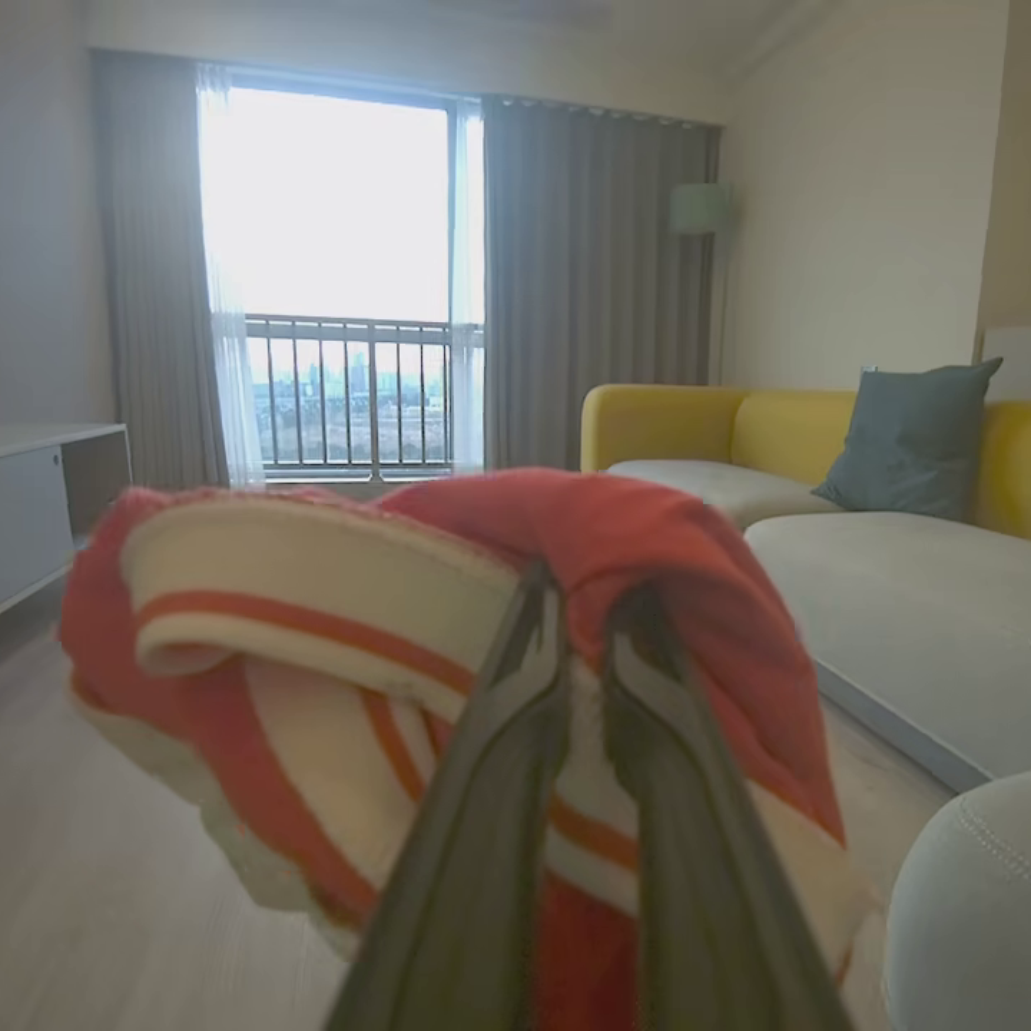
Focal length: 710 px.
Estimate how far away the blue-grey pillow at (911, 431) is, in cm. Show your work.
Real size ≈ 35.6 cm
Edge pixels: (852, 419), (980, 445)
Apparent size = √((980 - 852)² + (445 - 419)²) = 131 px
Depth = focal length × real size / apparent size = 710 × 35.6 / 131 = 192.9 cm
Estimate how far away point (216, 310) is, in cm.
303.8
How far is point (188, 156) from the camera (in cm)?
287.7
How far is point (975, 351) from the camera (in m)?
2.169
